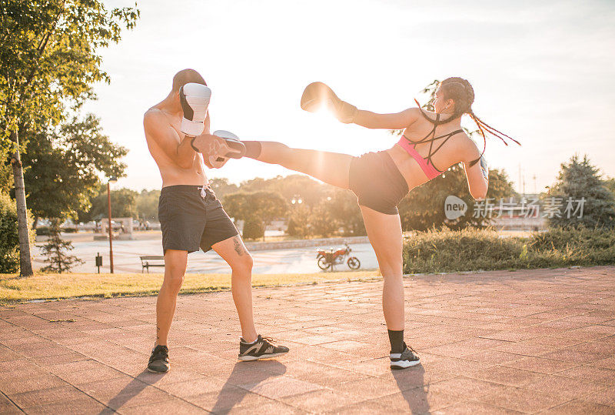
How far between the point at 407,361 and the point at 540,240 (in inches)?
457

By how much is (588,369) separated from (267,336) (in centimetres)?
212

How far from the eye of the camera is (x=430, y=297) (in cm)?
614

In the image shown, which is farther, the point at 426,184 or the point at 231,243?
the point at 426,184

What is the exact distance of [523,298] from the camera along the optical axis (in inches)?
231

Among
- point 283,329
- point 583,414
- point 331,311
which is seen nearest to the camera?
point 583,414

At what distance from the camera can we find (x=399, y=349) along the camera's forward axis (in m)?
3.05

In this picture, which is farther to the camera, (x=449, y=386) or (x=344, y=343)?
(x=344, y=343)

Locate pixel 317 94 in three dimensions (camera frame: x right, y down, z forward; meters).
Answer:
(0.06, -0.67, 3.00)

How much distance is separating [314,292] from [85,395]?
15.4 feet

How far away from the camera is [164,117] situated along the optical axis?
10.2 ft

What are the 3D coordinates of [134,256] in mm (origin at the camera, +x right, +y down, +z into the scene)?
(-9085, 2538, 26547)

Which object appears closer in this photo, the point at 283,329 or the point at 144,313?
the point at 283,329

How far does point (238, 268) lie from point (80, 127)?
74.5ft

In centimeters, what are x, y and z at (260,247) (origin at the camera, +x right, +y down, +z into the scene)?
(-278, 235, 2978)

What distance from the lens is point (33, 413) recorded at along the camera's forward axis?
230cm

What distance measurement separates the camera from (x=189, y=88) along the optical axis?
2.91 metres

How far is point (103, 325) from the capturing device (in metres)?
4.65

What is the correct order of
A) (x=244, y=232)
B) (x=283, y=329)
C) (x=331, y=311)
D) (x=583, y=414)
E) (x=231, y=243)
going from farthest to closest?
(x=244, y=232) → (x=331, y=311) → (x=283, y=329) → (x=231, y=243) → (x=583, y=414)

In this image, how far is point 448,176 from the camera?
1898 cm

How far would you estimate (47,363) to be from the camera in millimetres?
3238

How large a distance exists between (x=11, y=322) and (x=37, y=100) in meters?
6.92

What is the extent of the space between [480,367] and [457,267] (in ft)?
26.5
